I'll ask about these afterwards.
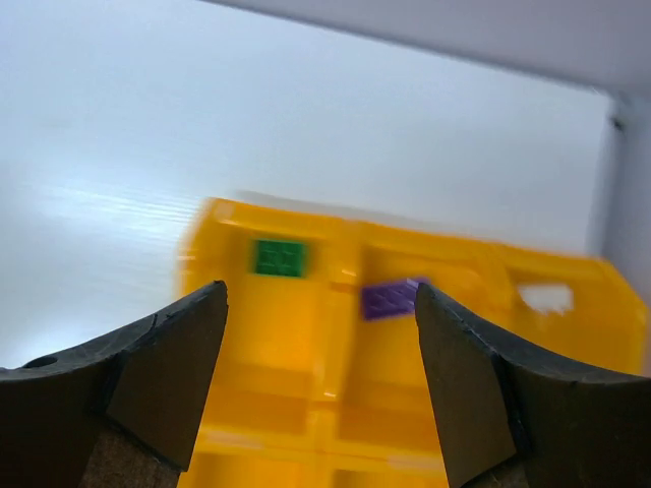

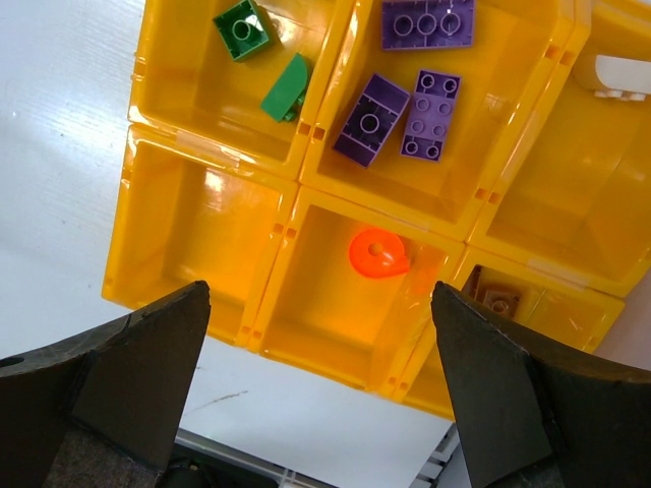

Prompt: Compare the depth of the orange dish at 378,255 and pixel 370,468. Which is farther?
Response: pixel 370,468

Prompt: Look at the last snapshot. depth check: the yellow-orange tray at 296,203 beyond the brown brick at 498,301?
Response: no

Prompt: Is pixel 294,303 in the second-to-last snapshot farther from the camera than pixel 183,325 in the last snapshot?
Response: yes

